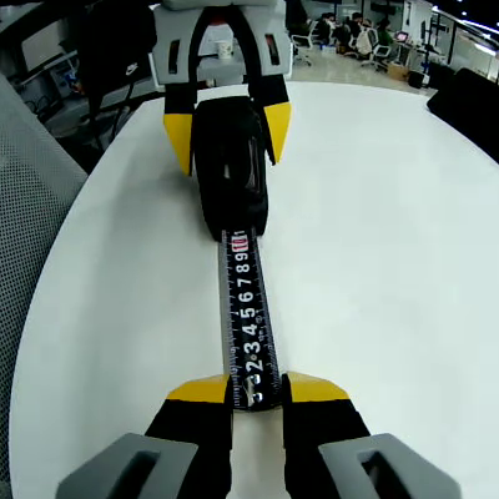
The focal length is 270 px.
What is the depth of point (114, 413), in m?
0.113
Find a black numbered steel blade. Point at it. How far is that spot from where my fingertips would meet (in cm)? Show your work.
Where the fingertips would meet: pixel (258, 372), depth ≈ 12.5 cm
Black numbered steel blade: pixel (248, 334), depth ≈ 13.4 cm
Ahead = object depth - fingertip depth = 13.4 - 12.5 = 0.9 cm
Right of the fingertips ≈ -0.5 cm
Down from the fingertips ≈ -1.8 cm
Distance = √(ahead² + right² + down²) = √(0.9² + (-0.5)² + (-1.8)²) = 2.1 cm
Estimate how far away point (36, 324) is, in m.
0.148
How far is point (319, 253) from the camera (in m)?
0.176
